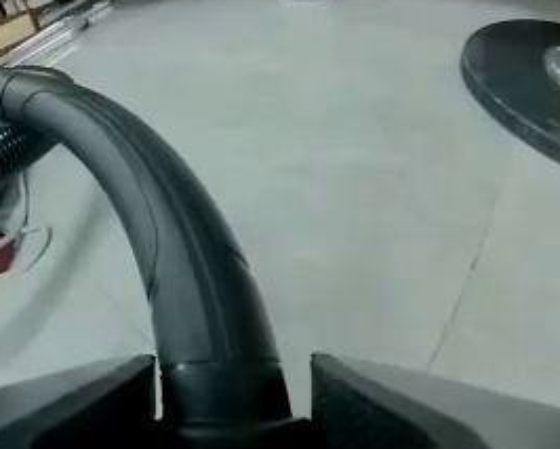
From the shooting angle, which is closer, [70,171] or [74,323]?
[74,323]

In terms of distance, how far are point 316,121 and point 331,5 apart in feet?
1.180

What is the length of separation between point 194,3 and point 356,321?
87.3 cm

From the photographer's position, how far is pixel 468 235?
21.0 centimetres

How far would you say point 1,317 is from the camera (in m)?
0.225

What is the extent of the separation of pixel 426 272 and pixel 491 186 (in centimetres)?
9.5

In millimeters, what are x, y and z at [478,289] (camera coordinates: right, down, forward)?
(124, 41, 187)

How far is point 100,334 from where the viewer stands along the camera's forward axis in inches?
8.14

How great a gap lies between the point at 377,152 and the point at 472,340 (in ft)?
0.533

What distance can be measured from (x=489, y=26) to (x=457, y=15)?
0.097 metres

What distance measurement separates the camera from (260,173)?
27.8 centimetres

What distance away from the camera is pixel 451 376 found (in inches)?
6.40

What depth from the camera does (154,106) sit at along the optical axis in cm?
39.5

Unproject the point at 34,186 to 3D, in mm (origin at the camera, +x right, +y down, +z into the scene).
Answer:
(-316, -46, 338)

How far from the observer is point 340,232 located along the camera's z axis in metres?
0.229

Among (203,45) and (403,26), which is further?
(203,45)

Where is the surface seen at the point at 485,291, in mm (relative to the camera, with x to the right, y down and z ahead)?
(128, 42, 186)

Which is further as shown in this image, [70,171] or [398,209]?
[70,171]

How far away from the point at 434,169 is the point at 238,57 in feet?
1.092

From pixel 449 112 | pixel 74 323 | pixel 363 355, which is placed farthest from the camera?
pixel 449 112

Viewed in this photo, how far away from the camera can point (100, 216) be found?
0.924 feet

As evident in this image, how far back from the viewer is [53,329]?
0.212 metres

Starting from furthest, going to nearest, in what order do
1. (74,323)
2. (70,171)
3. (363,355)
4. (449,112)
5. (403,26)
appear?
1. (403,26)
2. (70,171)
3. (449,112)
4. (74,323)
5. (363,355)
